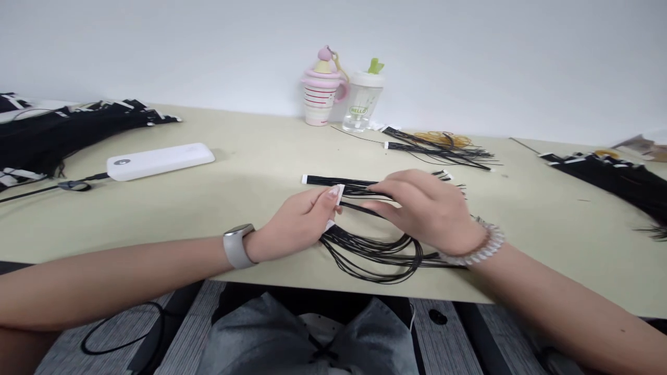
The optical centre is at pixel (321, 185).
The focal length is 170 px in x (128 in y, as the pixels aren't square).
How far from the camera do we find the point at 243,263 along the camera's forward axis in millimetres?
162

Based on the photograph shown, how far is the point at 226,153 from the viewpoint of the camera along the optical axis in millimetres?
384

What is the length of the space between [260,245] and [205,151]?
0.302m

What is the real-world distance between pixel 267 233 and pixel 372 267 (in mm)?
142

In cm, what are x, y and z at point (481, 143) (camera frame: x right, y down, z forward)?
(50.3, -17.6, 53.7)

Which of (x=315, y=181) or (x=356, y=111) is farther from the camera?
(x=356, y=111)

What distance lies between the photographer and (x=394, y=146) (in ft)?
1.512

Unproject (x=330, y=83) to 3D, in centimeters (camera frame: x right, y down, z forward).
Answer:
(2.3, -34.5, 43.2)

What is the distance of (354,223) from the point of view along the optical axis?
0.252 meters

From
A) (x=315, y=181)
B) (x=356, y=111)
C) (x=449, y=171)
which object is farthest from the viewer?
(x=356, y=111)

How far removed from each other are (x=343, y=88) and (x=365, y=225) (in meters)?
0.515

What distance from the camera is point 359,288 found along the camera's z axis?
0.670 ft

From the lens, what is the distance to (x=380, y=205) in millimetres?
184

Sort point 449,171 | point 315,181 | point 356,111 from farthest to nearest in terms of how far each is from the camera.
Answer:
point 356,111 → point 449,171 → point 315,181

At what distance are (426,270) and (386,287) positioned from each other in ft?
0.187

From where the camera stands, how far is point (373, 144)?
1.546ft

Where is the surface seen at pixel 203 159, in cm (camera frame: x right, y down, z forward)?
(-23.3, -7.0, 33.8)

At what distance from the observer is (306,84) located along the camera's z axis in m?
0.447

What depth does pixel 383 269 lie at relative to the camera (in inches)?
8.18

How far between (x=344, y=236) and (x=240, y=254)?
0.348 ft

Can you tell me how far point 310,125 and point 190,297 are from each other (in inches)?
23.53

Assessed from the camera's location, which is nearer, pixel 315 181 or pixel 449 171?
pixel 315 181
